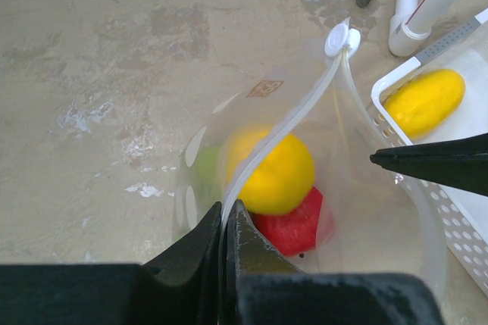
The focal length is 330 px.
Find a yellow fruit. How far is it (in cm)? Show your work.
Location: (427, 98)
Opposite edges: (412, 80), (444, 119)
Span in the image = sqrt((444 - 412)**2 + (119 - 80)**2) = 50 px
True span ~ 5.1 cm
Distance = focal length * true span / span in the image = 330 * 5.1 / 50 = 33.7 cm
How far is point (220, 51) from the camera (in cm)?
40.4
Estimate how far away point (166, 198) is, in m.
0.360
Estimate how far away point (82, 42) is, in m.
0.406
